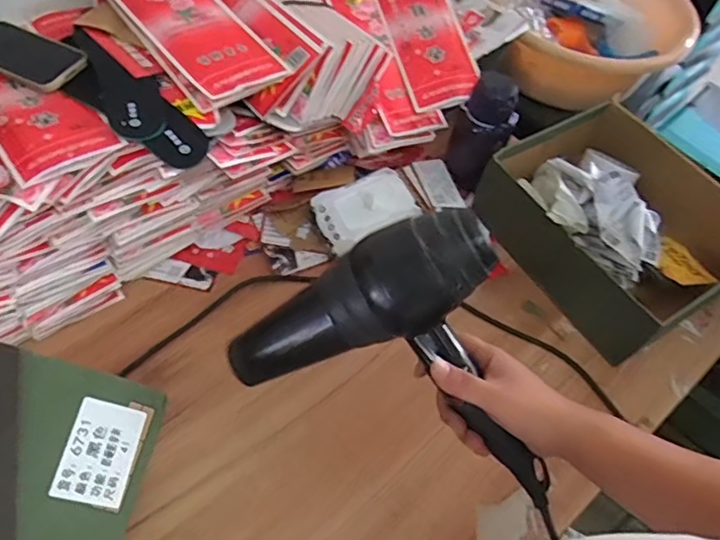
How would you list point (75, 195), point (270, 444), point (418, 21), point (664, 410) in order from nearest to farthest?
point (75, 195), point (270, 444), point (664, 410), point (418, 21)

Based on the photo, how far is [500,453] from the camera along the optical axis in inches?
18.11

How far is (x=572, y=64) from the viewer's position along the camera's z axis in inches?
40.92

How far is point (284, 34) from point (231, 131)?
0.497 feet

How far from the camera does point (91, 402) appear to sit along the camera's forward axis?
38.9 centimetres

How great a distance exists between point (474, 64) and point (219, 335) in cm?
57.4

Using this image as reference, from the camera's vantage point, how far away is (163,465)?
2.170ft

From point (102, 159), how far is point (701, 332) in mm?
832

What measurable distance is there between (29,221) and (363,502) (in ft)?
1.638

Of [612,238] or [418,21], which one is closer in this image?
[612,238]

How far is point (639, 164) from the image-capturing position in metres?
0.864

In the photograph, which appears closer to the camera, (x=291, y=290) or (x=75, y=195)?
(x=75, y=195)

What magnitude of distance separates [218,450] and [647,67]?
3.259 ft

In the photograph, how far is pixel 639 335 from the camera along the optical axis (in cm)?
84.7

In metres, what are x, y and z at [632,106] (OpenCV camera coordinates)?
(0.962, -0.580, 1.971)

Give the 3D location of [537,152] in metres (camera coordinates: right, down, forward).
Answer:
(0.293, -0.196, 0.922)

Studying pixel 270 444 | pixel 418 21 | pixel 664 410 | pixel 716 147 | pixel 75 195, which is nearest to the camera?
pixel 75 195

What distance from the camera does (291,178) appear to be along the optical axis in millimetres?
862

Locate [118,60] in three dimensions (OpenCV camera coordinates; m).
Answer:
(-0.304, -0.264, 0.684)

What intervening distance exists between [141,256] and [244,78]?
0.943 ft

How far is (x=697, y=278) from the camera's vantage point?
0.811m

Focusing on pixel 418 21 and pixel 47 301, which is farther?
pixel 418 21

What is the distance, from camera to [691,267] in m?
0.833
